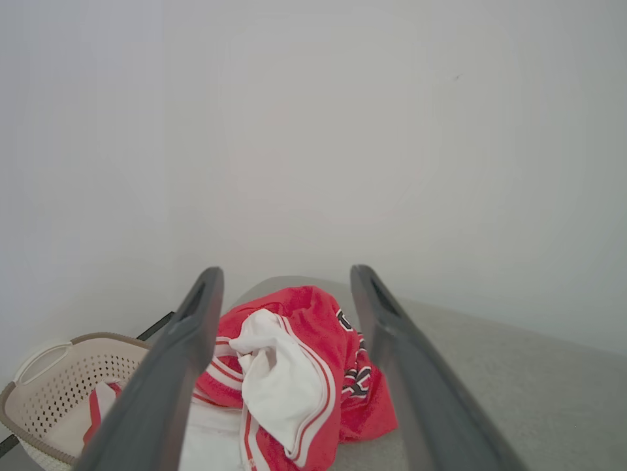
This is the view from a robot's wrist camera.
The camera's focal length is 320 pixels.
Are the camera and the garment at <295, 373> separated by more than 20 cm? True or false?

True.

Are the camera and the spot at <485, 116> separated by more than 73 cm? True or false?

False.

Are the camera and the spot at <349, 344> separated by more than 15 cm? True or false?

True.

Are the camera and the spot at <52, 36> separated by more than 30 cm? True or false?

True.

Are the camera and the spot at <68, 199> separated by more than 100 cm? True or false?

False.

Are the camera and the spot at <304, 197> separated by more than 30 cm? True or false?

True.

